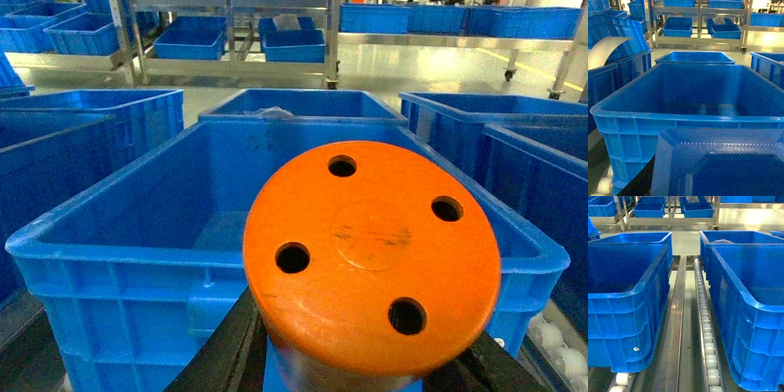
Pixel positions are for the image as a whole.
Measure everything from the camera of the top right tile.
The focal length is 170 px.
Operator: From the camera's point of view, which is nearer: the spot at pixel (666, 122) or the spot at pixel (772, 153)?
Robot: spot at pixel (772, 153)
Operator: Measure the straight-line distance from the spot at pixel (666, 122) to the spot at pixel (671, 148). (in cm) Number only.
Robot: 14.3
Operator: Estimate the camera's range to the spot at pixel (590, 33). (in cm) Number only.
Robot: 63.3
